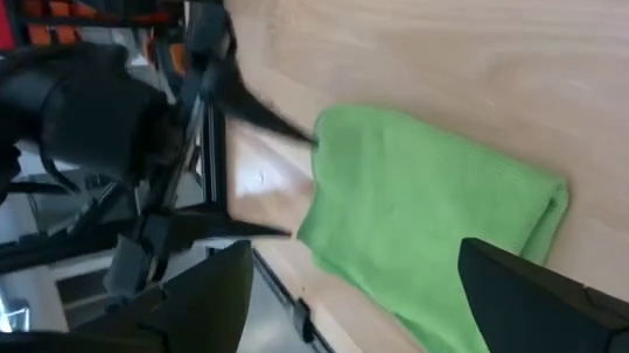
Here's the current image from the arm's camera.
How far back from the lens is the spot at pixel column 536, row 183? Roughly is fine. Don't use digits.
Twenty centimetres.
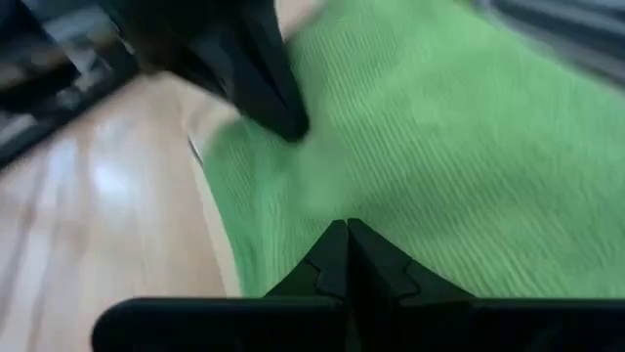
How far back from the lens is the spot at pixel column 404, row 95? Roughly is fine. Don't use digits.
Twelve centimetres.
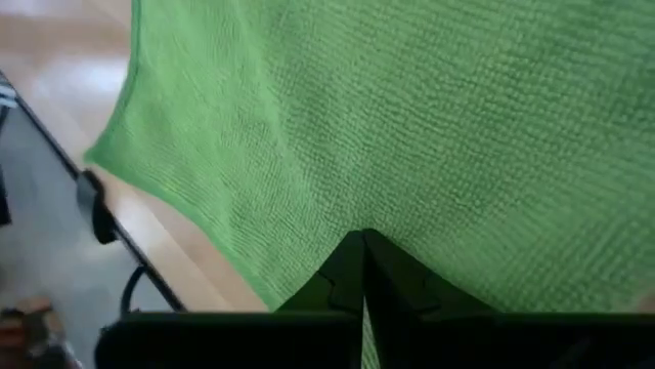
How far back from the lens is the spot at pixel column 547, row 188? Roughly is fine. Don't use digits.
Eight centimetres.
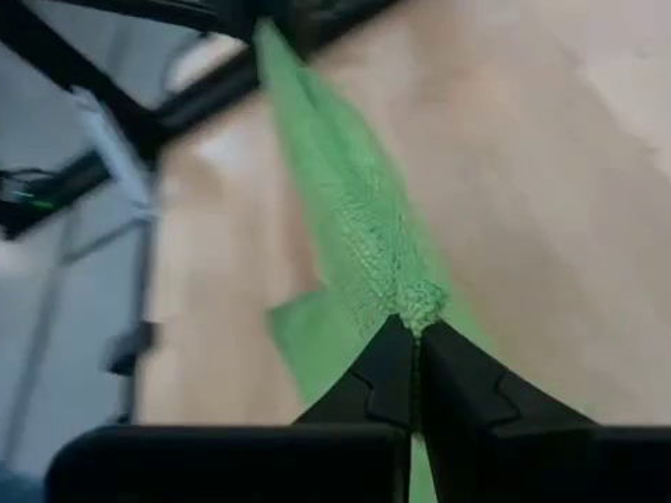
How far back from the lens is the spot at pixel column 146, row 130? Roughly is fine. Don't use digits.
Fifty-five centimetres.
